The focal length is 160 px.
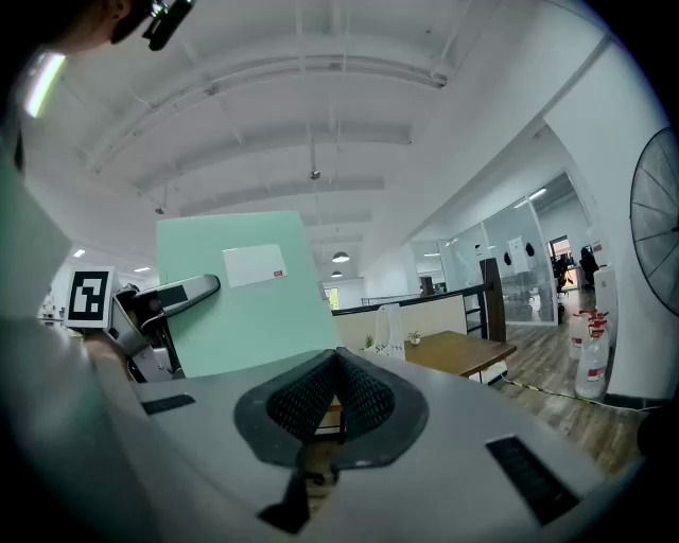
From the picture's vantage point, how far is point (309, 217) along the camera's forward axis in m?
4.527

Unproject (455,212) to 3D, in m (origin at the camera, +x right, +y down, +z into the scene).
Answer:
(2.840, -1.357, 3.269)

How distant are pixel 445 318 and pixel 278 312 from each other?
134.6cm

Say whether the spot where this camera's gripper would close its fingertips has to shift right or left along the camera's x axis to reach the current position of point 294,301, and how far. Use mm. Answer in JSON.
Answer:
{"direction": "left", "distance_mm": 60}

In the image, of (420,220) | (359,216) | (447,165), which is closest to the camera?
(447,165)

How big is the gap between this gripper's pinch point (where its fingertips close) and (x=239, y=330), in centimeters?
14.7

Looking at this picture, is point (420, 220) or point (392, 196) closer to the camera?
point (420, 220)

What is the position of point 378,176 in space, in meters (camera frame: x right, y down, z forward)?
(0.897, -2.085, 3.286)

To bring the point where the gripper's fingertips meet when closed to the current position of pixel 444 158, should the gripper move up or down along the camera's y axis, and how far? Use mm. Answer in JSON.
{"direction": "up", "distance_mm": 1477}

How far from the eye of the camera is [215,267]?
0.188 meters

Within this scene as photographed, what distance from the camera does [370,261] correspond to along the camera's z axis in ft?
18.366

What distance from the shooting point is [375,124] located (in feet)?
6.579

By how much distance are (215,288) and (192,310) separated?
0.041 metres

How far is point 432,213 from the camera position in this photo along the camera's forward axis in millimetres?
2114

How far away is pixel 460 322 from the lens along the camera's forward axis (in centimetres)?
111.8

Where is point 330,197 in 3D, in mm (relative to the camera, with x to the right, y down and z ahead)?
(-205, -1788, 3848)

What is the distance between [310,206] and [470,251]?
14.376 feet

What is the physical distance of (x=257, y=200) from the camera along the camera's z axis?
3528 mm

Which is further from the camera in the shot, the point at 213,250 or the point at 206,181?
the point at 206,181

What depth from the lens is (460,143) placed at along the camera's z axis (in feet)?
4.179

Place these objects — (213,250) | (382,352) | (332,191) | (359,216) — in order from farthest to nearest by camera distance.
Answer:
1. (359,216)
2. (332,191)
3. (382,352)
4. (213,250)

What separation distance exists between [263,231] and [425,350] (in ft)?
3.300

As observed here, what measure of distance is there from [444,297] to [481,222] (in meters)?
3.437

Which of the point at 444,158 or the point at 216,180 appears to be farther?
the point at 216,180

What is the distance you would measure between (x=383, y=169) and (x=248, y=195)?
3125 mm

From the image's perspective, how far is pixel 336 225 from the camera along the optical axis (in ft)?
16.382

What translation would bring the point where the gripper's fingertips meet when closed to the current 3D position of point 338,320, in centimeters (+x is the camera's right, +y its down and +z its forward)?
(1.0, 32.2, 100.8)
